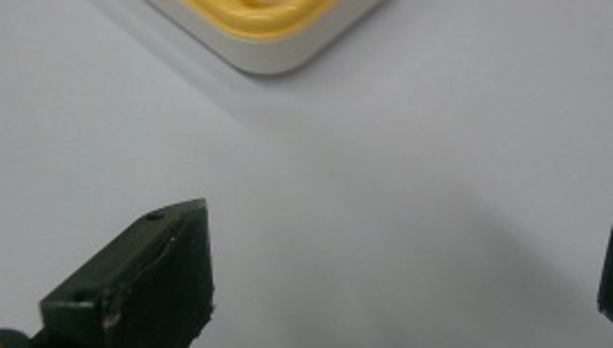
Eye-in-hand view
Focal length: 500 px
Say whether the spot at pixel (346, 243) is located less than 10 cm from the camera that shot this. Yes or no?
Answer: no
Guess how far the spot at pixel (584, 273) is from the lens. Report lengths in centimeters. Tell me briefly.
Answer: Close to 17 cm.
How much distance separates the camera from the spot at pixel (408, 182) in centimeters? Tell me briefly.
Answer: Depth: 19 cm.
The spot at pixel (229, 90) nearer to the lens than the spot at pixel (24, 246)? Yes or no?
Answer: no
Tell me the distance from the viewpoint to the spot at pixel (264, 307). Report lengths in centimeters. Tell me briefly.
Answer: Looks like 17 cm.
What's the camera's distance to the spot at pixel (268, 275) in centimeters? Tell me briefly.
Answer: I'd estimate 17 cm.
